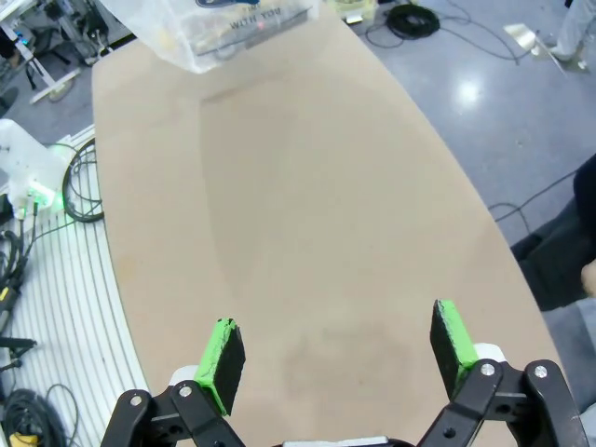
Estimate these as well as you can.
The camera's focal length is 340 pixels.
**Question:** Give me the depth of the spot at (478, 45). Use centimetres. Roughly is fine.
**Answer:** About 149 centimetres

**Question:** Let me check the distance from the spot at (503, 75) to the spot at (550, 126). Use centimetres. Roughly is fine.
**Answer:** About 36 centimetres

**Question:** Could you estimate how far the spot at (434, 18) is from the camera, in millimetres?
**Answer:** About 1567 millimetres

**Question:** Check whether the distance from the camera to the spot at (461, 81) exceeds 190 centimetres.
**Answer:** No

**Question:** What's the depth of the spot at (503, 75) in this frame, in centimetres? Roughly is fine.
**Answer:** About 141 centimetres

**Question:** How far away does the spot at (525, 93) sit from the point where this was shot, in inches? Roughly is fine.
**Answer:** About 53 inches

